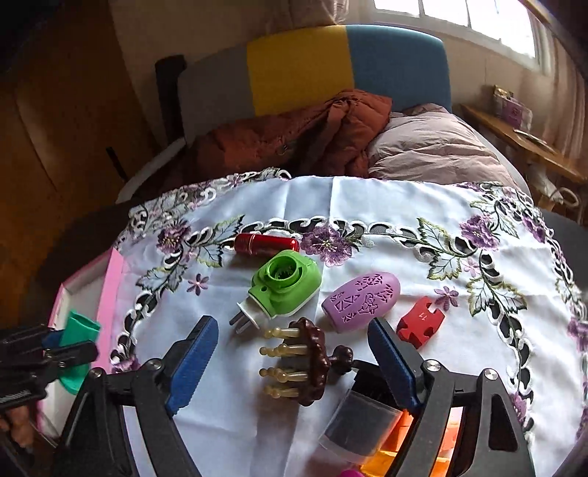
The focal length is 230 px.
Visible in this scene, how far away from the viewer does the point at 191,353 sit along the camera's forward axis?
0.267 ft

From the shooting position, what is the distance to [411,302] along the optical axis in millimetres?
192

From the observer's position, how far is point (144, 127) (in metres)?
1.06

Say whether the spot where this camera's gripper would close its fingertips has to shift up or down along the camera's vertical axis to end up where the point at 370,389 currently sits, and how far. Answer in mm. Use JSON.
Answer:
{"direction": "down", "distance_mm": 45}

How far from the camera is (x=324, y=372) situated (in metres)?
0.12

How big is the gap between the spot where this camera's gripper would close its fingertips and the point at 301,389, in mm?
48

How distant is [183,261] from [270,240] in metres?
0.13

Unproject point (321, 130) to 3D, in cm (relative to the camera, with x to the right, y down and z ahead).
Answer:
(7.1, -30.9, 48.7)

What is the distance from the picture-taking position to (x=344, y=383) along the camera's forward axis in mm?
156

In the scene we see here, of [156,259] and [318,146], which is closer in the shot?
[156,259]

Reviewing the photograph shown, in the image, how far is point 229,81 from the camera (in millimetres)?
665

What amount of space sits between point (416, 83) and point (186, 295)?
89.9cm

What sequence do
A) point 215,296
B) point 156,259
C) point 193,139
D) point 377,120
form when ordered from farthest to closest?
point 193,139 > point 377,120 > point 156,259 > point 215,296

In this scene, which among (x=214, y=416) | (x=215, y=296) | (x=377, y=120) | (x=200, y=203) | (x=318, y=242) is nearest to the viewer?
(x=214, y=416)

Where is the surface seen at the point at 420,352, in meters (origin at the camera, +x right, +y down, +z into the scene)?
(0.111, 0.083, 0.161)

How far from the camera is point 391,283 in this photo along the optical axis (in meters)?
0.18

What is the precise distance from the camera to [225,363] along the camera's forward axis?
180 mm

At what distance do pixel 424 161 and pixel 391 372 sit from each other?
0.44 metres

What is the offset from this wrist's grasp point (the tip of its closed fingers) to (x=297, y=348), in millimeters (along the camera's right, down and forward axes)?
(2, 22, 6)

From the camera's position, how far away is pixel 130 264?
11.40 inches

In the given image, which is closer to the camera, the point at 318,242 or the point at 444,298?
the point at 444,298

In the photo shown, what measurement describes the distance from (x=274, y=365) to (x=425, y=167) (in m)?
0.43

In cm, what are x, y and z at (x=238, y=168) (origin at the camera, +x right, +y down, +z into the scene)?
(-13.4, -21.8, 51.8)

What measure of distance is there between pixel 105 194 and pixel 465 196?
1.45 metres

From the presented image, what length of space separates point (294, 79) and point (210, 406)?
89.6cm

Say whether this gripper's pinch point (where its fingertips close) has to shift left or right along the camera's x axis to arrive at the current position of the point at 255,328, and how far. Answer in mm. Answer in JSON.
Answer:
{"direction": "left", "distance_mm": 35}

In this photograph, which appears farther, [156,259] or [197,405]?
[156,259]
